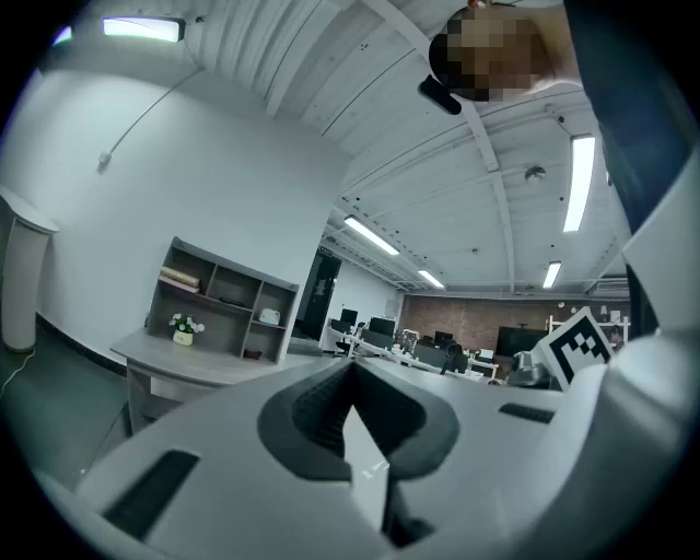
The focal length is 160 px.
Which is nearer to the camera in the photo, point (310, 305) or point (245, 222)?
point (245, 222)

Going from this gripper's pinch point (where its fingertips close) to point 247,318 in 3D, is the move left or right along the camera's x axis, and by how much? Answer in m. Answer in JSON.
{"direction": "left", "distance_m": 0.732}

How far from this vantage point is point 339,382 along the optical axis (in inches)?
3.52

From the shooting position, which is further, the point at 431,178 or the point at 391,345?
the point at 391,345

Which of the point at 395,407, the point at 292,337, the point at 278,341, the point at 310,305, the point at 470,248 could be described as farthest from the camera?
the point at 310,305

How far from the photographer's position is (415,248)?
3.488m

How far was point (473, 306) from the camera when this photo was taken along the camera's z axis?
444.7 cm

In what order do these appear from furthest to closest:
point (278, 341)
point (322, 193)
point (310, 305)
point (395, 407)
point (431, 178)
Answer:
point (310, 305) > point (431, 178) > point (322, 193) > point (278, 341) > point (395, 407)

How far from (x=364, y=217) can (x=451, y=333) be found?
454.8cm

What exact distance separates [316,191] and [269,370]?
148.7 centimetres

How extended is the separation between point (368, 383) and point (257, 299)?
1093 mm

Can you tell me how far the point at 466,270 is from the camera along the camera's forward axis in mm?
3708

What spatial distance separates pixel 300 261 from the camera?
51.75 inches

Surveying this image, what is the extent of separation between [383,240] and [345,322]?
8.008 ft

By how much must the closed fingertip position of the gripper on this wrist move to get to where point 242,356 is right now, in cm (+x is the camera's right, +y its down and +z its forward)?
(-71.4, 44.7, 81.0)

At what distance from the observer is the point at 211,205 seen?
0.878m

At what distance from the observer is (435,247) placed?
10.404ft

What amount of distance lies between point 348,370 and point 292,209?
4.629 feet

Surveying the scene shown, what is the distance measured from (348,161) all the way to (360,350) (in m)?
3.570

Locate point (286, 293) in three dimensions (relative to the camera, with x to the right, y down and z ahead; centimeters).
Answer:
(-49.4, 10.4, 123.4)

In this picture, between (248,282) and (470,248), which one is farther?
(470,248)

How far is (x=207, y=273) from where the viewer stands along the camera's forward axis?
34.01 inches

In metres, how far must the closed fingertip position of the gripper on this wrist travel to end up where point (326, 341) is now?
4.724

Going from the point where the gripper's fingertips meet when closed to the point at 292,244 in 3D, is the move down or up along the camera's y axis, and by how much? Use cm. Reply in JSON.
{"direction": "up", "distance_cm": 34.3}

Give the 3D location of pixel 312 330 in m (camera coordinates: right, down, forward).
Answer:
(-1.065, 1.453, 4.551)

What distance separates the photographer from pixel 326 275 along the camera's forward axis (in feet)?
15.896

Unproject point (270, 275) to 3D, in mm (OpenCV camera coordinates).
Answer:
(-589, -39, 1164)
